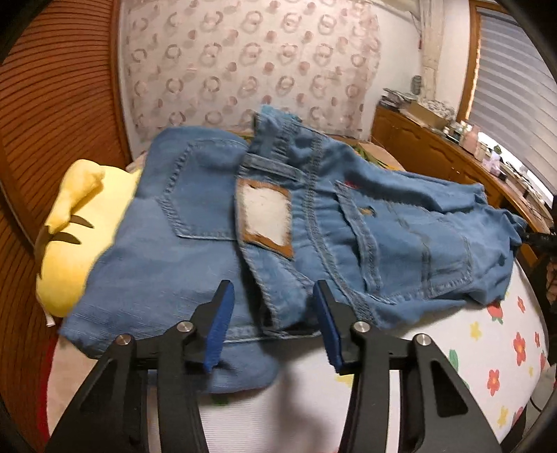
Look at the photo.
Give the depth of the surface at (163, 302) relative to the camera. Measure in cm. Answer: Around 10.3 cm.
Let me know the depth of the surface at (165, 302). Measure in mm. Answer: Around 104 mm.
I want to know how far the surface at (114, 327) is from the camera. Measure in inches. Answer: Around 3.3 in.
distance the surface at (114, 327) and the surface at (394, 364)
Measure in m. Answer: Around 0.133 m.
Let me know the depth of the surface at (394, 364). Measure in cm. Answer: Around 6.2 cm.
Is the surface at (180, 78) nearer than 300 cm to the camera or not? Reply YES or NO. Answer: YES.
